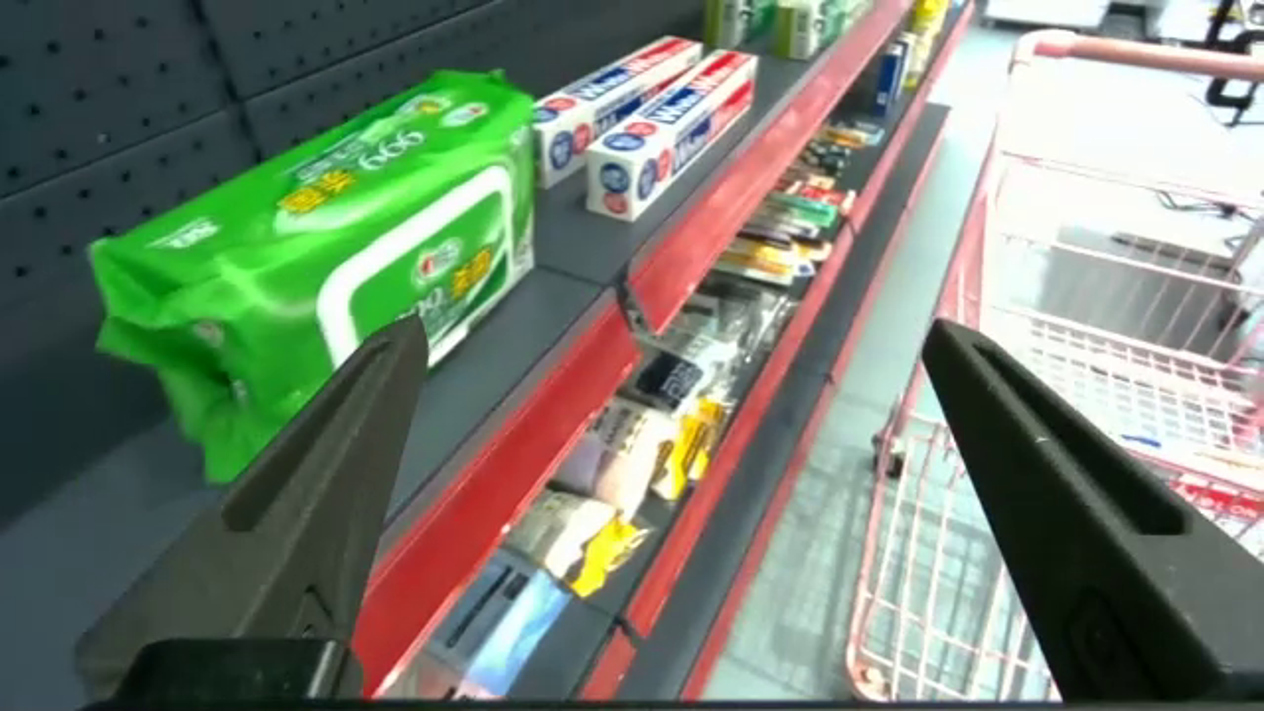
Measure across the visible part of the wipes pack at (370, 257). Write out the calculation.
Real span ≈ 19.3 cm
Opposite edges: (149, 368), (535, 176)
Span in the image = sqrt((535 - 149)^2 + (368 - 176)^2) = 431 px
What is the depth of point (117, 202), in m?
0.415
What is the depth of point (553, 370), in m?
0.329
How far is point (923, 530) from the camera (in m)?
1.317
